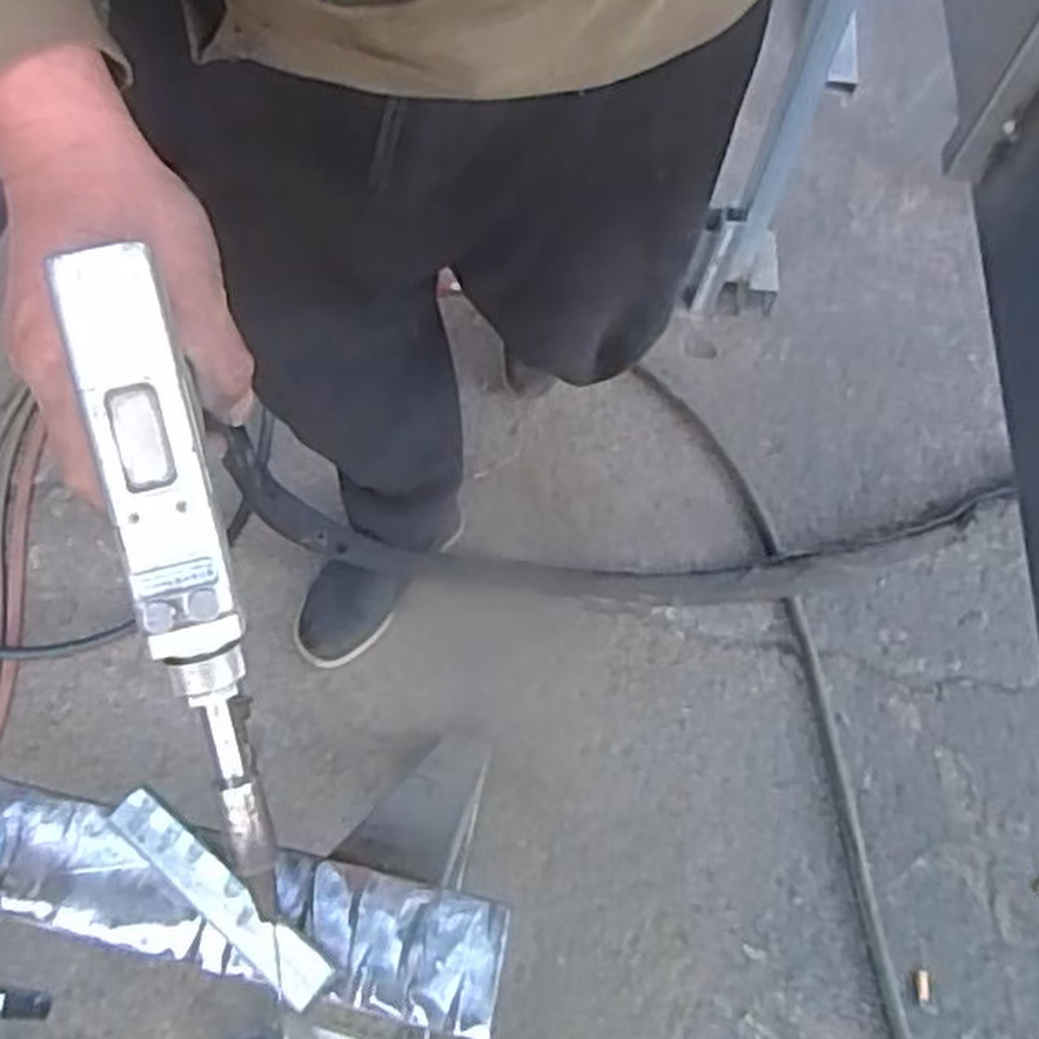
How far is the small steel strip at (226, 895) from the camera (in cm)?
36.9
